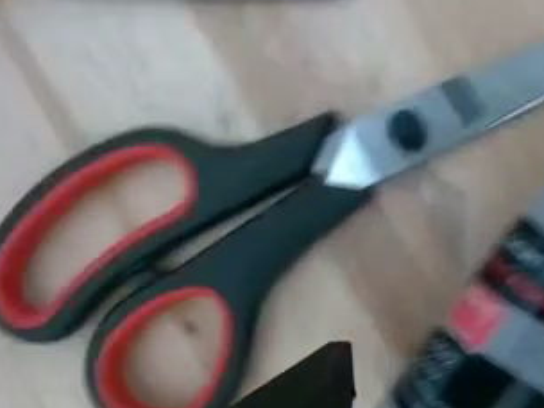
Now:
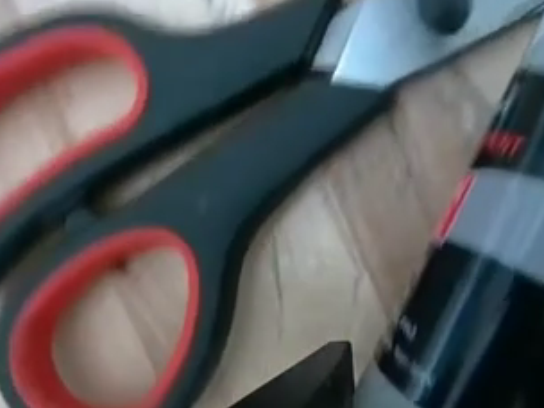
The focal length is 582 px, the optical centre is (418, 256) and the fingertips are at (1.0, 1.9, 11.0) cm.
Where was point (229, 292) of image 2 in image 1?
[251, 333]
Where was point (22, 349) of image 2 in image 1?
[104, 370]
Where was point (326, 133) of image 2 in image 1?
[322, 219]
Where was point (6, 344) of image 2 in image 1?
[93, 366]
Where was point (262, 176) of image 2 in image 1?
[276, 249]
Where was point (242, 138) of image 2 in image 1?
[263, 221]
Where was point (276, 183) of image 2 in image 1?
[286, 254]
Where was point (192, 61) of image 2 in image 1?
[228, 164]
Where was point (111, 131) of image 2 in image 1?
[169, 214]
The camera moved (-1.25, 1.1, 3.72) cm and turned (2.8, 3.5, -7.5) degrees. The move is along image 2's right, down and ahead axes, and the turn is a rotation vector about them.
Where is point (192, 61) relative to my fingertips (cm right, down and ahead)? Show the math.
Match in image 1: (228, 164)
Lens distortion: small
With the camera's turn undone = (228, 164) rotated by (-2.8, -3.5, 7.5) degrees = (202, 165)
Parallax in y = 165 - 61 = 104 px
Pixels from centre = 165 - 256 = -91 px
Depth = (focal length · move down - pixels from centre · move ahead) / parallax = (582 · 1.1 - (-91) · 3.72) / 104 = (640.2 - (-338.52)) / 104 = 978.72 / 104 = 9.4 cm
Right of the camera = (x - centre x) · depth / focal length = (192 - 418) · 9.4 / 582 = -3.7 cm
Down from the camera = (y - centre y) · depth / focal length = (61 - 256) · 9.4 / 582 = -3.1 cm
From the fingertips = (right, down, depth) - fingertips = (-3.7, -3.1, 9.4) - (1.0, 1.9, 11.0) = (-4.7, -5.0, -1.6) cm
Would the fingertips close on that exact spot? no
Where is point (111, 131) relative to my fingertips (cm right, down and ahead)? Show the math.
Match in image 1: (169, 214)
Lens distortion: small
With the camera's turn undone = (169, 214) rotated by (-2.8, -3.5, 7.5) degrees = (133, 206)
Parallax in y = 206 - 131 = 75 px
Pixels from centre = 206 - 256 = -50 px
Depth = (focal length · move down - pixels from centre · move ahead) / parallax = (582 · 1.1 - (-50) · 3.72) / 75 = (640.2 - (-186)) / 75 = 826.2 / 75 = 11.0 cm
Right of the camera = (x - centre x) · depth / focal length = (111 - 418) · 11.0 / 582 = -5.8 cm
Down from the camera = (y - centre y) · depth / focal length = (131 - 256) · 11.0 / 582 = -2.4 cm
From the fingertips = (right, down, depth) - fingertips = (-5.8, -2.4, 11.0) - (1.0, 1.9, 11.0) = (-6.8, -4.3, 0.0) cm
Would the fingertips close on that exact spot? no
